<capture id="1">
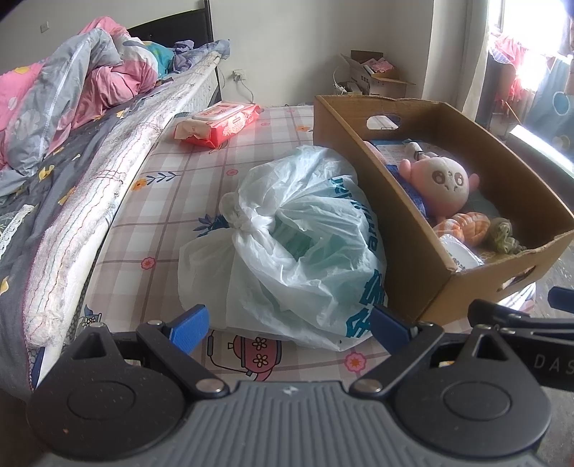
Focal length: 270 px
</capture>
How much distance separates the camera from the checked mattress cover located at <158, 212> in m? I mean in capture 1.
Around 0.392 metres.
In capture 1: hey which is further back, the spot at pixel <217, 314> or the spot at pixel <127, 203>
It would be the spot at pixel <127, 203>.
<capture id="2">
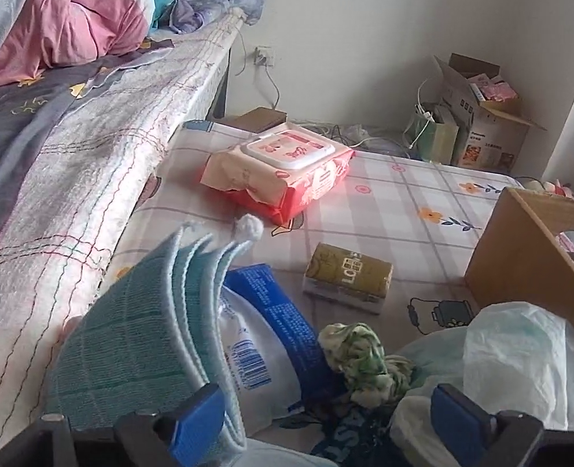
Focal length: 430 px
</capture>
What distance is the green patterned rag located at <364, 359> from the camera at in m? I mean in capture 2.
That's 0.253 metres.
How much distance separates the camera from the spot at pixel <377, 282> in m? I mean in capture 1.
The depth is 0.202 metres.
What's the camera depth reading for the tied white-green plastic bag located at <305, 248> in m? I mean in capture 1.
0.220 metres, roughly.
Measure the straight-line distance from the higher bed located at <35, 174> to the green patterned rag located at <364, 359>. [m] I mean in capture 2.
Estimated: 0.434 metres.
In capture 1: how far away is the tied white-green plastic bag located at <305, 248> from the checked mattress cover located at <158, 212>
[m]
That's roughly 0.289 metres.
